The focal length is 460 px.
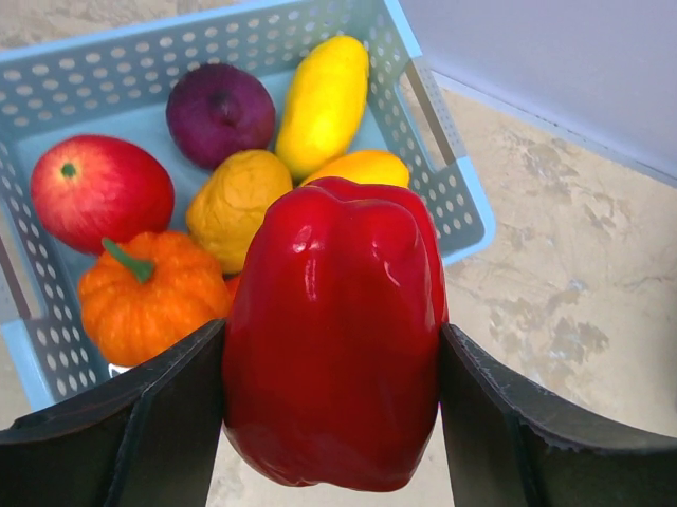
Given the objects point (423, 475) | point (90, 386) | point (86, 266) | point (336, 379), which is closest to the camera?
point (336, 379)

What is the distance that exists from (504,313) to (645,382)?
0.539 feet

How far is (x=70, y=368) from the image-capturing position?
0.900ft

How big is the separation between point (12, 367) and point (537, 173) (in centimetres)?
45.5

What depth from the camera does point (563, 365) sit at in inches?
15.88

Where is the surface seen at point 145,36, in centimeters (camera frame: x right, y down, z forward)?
(-12.0, -13.5, 28.7)

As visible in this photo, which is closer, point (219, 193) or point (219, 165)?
point (219, 193)

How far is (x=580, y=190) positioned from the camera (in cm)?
44.0

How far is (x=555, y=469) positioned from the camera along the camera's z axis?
2.27 inches

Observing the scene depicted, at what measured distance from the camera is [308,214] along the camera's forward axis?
119 mm

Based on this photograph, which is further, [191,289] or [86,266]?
[86,266]

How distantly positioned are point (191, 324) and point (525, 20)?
340mm

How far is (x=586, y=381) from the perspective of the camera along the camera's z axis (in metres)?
0.406

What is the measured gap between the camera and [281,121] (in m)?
0.343

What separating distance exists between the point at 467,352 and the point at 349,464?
46 millimetres

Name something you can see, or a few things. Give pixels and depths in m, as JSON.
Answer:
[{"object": "glossy red pepper", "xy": [332, 327], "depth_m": 0.117}, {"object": "purple onion", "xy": [219, 113], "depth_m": 0.309}, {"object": "orange pumpkin", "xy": [152, 301], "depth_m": 0.252}, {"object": "red apple", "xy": [99, 190], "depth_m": 0.266}]

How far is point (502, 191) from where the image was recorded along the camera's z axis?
0.420m

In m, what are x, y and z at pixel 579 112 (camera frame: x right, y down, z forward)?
(0.236, -0.138, 0.435)
